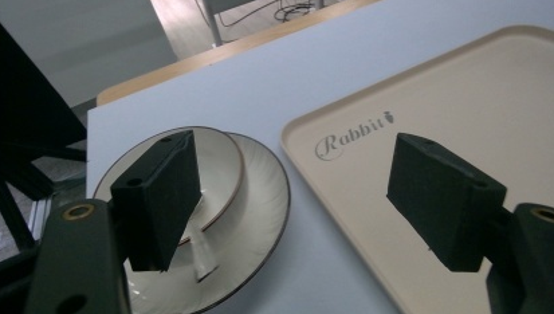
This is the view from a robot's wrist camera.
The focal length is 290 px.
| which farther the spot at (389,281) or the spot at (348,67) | the spot at (348,67) |
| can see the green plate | no |
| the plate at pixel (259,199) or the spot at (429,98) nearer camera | the plate at pixel (259,199) |
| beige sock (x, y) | not in this picture |
